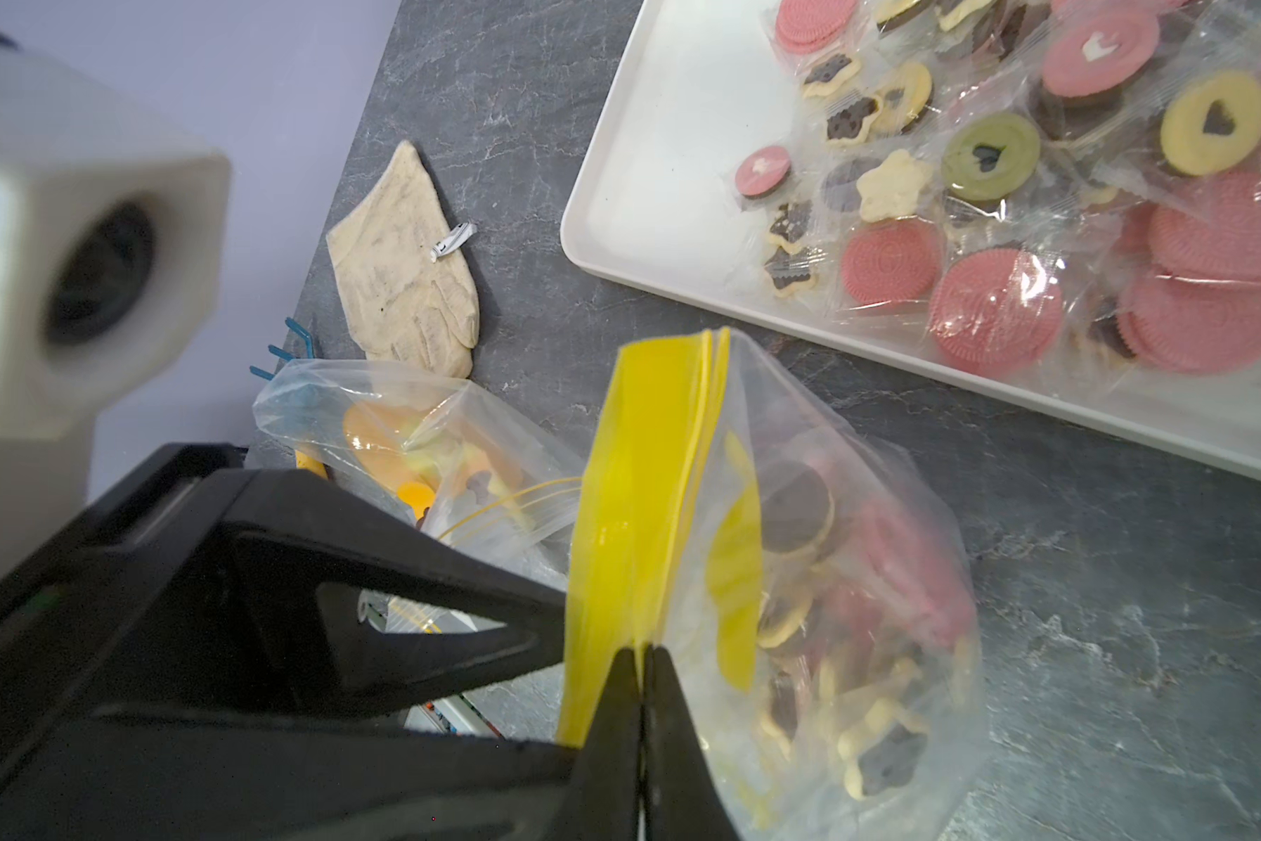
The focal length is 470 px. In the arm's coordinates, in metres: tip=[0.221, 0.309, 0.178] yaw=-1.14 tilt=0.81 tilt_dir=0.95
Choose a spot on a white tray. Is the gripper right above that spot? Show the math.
White tray: at (700, 100)
Going straight down, the gripper lands at: (790, 585)
Error right in the image ≈ -0.036 m
Error up in the image ≈ 0.273 m
Image right, in the arm's axes = (cos(yaw), sin(yaw)) = (cos(-1.14), sin(-1.14)) = (0.418, -0.909)
Image up, in the arm's axes = (-sin(yaw), cos(yaw)) = (0.909, 0.418)
Move = error right × image right + error up × image up = -0.036 × (0.418, -0.909) + 0.273 × (0.909, 0.418) = (0.233, 0.147) m
Goal = tip + move = (0.221, 0.309) + (0.233, 0.147) = (0.454, 0.456) m
Length of the move = √(0.233² + 0.147²) = 0.275 m
Lined up (within 0.02 m)? 0.275 ≥ 0.02, so no
